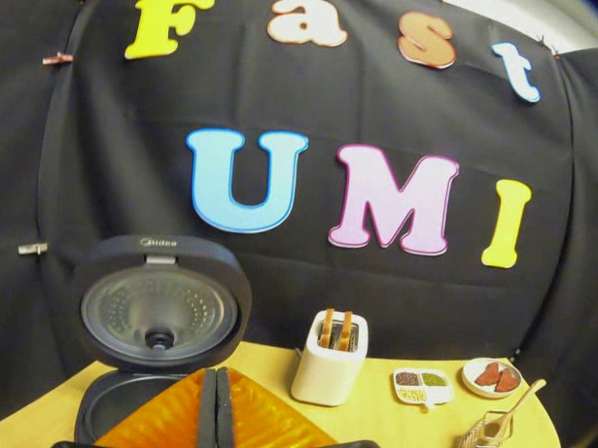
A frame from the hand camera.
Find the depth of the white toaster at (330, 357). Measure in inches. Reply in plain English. Along the camera's viewing axis, the white toaster at (330, 357) is 21.7 in out.
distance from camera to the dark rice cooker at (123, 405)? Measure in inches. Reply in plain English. As far as I can tell, the dark rice cooker at (123, 405) is 12.1 in from the camera.
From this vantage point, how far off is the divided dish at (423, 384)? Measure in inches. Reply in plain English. The estimated depth of the divided dish at (423, 384) from the camera is 25.0 in.
